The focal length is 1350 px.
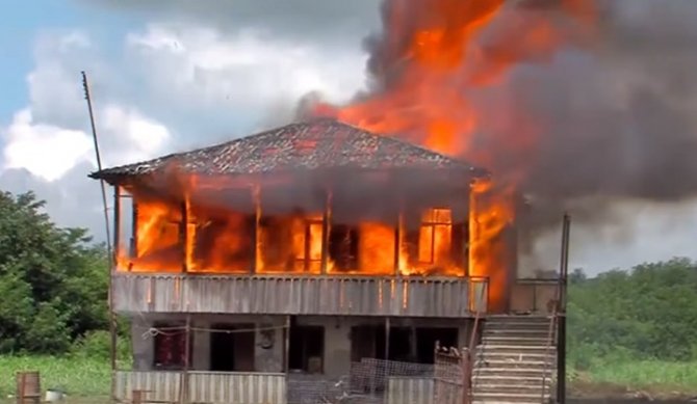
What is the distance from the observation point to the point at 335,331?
38.8m

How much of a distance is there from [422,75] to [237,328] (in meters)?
9.20

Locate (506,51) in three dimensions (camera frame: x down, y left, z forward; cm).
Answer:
(-415, -434, 3716)

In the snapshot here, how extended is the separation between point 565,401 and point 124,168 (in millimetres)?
16054

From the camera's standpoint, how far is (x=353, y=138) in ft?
128

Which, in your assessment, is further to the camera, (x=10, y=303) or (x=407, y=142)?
(x=10, y=303)

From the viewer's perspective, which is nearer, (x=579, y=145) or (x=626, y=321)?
(x=579, y=145)

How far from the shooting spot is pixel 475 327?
35.9m

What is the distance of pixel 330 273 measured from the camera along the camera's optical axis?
37.9m

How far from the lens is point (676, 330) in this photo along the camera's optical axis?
70.2 m

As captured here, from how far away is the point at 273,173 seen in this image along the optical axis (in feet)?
122

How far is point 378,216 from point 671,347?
3596 cm

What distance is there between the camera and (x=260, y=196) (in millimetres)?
37875

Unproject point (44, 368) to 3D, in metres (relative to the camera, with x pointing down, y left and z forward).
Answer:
(6.55, 11.98, 53.09)

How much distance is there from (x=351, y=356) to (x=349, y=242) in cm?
328

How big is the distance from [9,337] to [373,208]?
28.5 m

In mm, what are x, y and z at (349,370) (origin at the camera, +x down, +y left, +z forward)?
(4798, -15, 38406)

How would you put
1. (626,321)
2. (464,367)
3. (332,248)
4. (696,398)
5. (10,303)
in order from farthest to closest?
1. (626,321)
2. (10,303)
3. (696,398)
4. (332,248)
5. (464,367)

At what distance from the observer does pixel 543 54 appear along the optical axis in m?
35.3

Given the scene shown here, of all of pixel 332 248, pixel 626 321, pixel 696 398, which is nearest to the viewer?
pixel 332 248

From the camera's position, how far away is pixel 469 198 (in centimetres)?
3756

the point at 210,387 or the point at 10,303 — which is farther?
the point at 10,303

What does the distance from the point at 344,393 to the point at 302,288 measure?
10.4 ft
